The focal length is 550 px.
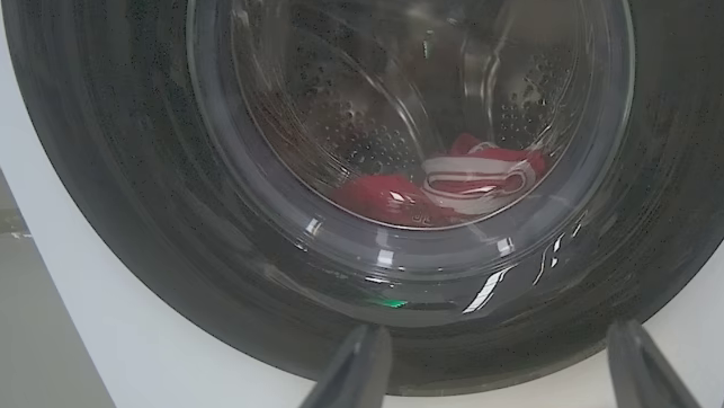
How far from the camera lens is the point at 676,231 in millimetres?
368

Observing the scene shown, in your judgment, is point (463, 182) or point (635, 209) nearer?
point (635, 209)

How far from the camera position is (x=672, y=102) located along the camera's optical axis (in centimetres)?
34.9

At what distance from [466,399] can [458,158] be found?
0.235 metres

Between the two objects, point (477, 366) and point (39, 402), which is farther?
point (39, 402)

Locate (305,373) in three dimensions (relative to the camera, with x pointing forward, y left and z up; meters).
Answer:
(0.472, 0.048, -0.144)

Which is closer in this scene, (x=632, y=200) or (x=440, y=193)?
(x=632, y=200)

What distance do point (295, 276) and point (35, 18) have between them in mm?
224

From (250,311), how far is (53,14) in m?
0.226

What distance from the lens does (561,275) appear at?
411mm

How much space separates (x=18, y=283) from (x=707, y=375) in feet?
4.194

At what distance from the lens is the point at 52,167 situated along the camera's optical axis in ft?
1.492

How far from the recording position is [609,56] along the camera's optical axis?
0.387m

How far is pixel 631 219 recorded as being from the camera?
1.250 feet

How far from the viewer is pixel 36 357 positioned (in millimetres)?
998

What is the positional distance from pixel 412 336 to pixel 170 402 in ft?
0.841

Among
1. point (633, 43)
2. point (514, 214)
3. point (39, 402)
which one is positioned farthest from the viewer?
point (39, 402)

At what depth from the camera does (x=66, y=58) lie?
39.2 cm

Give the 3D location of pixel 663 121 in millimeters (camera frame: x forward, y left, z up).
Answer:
(355, -207, 61)

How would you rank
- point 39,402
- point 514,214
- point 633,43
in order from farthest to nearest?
1. point 39,402
2. point 514,214
3. point 633,43

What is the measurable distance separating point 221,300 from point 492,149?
259mm

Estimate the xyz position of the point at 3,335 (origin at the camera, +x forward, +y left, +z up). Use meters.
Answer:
(1.078, 0.615, -0.234)

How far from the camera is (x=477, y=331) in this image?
0.433 m
